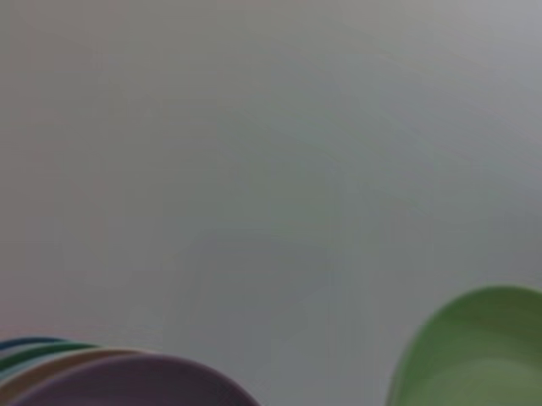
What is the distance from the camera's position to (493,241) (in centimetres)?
58.7

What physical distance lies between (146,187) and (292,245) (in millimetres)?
151

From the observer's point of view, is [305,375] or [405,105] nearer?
[305,375]

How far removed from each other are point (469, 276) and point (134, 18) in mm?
434

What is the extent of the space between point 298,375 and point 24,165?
303 mm

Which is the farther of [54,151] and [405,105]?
[405,105]

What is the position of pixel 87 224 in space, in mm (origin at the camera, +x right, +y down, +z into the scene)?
(-153, 17, 447)

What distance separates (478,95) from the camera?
2.047 feet

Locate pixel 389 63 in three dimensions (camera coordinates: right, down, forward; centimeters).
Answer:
(14.0, -15.9, 58.2)

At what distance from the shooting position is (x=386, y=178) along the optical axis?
0.558 m

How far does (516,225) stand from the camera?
60.2 cm

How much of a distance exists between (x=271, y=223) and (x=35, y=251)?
210 mm

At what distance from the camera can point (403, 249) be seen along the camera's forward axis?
54.7 centimetres

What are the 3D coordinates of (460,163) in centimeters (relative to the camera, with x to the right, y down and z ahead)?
(22.3, -4.8, 59.5)

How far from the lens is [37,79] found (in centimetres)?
44.5

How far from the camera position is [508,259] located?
1.932ft

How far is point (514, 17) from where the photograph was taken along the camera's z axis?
25.57 inches

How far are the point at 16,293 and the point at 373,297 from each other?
326 mm

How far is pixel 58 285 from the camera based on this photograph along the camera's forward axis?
42.7cm

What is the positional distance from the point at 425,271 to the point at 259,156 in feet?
0.705

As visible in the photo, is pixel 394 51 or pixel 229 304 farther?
pixel 394 51
